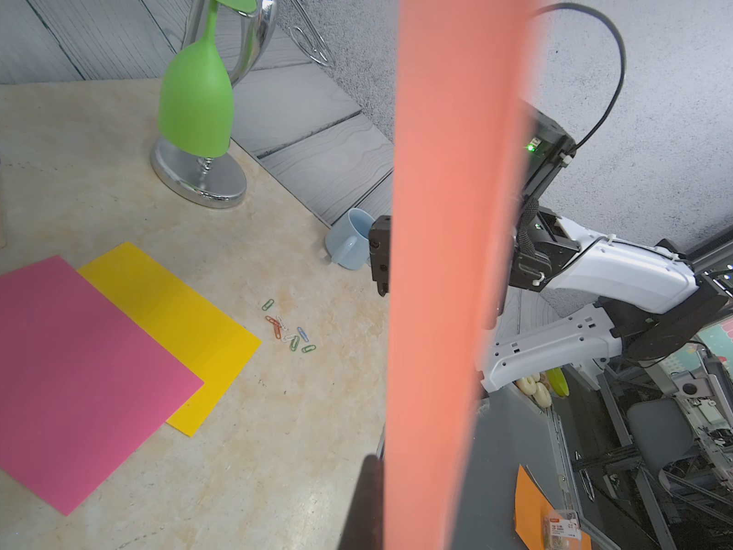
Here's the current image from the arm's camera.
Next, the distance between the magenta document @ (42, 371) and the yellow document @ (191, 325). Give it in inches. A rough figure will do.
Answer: 5
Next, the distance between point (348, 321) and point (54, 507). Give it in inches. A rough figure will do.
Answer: 16
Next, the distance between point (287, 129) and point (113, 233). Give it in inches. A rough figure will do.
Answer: 17
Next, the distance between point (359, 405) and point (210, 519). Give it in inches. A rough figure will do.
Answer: 9
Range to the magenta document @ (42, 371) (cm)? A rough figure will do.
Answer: 29
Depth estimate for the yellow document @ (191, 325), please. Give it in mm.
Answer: 397
